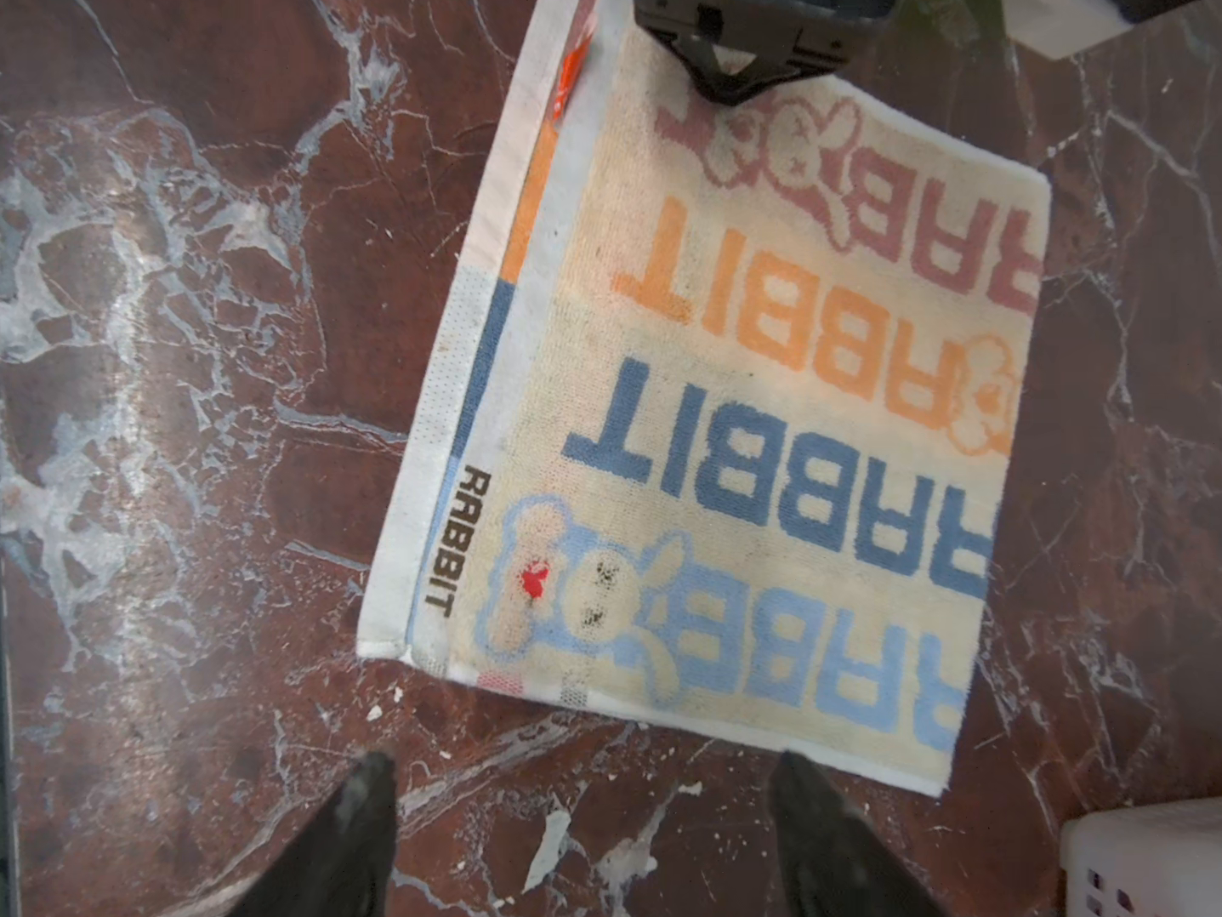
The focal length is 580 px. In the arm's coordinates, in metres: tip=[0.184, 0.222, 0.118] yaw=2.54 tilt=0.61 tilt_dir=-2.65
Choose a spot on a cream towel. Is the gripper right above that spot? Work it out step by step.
Cream towel: at (755, 432)
Going straight down, the gripper lands at: (472, 629)
Error right in the image ≈ 0.113 m
Error up in the image ≈ 0.067 m
Image right, in the arm's axes = (cos(yaw), sin(yaw)) = (cos(2.54), sin(2.54)) = (-0.824, 0.566)
Image up, in the arm's axes = (-sin(yaw), cos(yaw)) = (-0.566, -0.824)
Move = error right · image right + error up · image up = 0.113 · (-0.824, 0.566) + 0.067 · (-0.566, -0.824) = (-0.131, 0.009) m
Target = tip + move = (0.184, 0.222) + (-0.131, 0.009) = (0.053, 0.231) m
Length of the move = √((-0.131)² + 0.009²) = 0.131 m
Lined up (within 0.02 m)? 0.131 ≥ 0.02, so no
